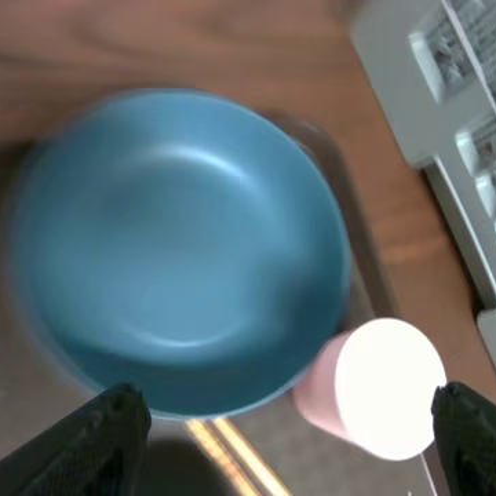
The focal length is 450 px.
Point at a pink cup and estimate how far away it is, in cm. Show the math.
Location: (364, 390)
Endpoints: (350, 441), (407, 324)
Apparent size = sqrt((407 - 350)**2 + (441 - 324)**2) = 130 px
Actual size ~ 7.5 cm
Distance = focal length * actual size / apparent size = 450 * 7.5 / 130 = 26.0 cm
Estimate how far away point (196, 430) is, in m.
0.285
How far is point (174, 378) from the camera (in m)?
0.274
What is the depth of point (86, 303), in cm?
27.3
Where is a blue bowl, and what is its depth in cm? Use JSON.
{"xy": [178, 261], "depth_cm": 30.9}
